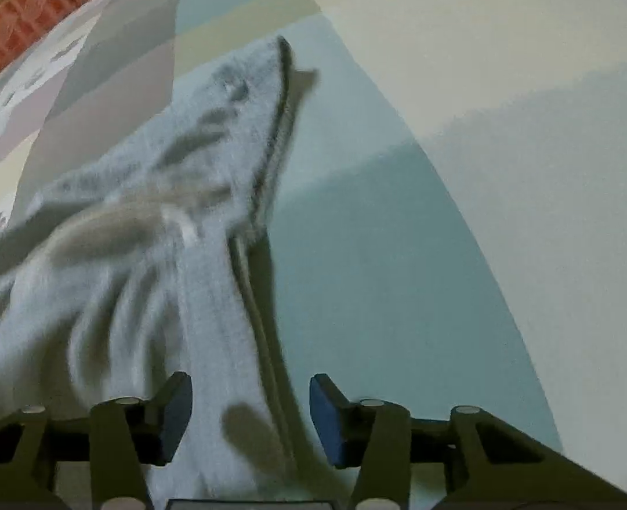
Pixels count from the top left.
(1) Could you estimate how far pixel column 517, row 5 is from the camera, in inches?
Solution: 11.3 inches, roughly.
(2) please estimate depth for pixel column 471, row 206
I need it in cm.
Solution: Around 20.4 centimeters.
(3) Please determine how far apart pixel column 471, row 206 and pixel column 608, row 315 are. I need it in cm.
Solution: Close to 8.5 centimeters.
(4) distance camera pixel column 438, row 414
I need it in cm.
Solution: Somewhere near 15.8 centimeters.
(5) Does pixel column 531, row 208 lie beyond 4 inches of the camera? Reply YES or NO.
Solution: YES.
